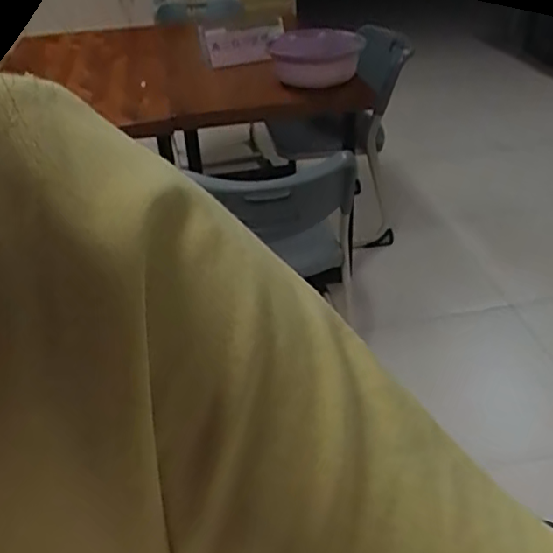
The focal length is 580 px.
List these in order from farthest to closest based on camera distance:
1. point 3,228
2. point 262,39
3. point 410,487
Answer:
point 262,39 > point 410,487 > point 3,228

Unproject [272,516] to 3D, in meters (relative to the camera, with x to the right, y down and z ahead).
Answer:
(-0.001, 0.057, 0.136)

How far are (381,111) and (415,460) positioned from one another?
6.857 feet

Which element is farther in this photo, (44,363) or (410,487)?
(410,487)

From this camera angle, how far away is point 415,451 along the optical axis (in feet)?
0.539

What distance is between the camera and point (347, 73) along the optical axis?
175.6 cm

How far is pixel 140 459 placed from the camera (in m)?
0.130

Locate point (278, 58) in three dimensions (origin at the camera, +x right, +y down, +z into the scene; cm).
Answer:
(0.7, -72.0, 190.9)

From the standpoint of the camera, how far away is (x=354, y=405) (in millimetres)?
156

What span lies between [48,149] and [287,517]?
0.334 feet

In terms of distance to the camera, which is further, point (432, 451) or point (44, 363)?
point (432, 451)

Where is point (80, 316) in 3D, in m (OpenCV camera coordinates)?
(-0.042, 0.008, 0.123)

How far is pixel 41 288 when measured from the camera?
0.122 m

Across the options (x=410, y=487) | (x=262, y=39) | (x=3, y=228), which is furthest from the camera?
(x=262, y=39)

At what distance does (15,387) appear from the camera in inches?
4.96

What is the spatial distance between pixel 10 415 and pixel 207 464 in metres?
0.045

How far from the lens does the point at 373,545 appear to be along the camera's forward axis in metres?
0.142

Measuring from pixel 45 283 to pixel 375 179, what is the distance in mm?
2195

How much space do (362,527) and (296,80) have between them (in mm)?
1847

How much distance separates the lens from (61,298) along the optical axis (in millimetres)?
123

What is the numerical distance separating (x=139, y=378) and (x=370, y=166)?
2.190 m

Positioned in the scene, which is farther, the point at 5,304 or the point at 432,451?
the point at 432,451

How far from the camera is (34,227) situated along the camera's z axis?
12.3 centimetres
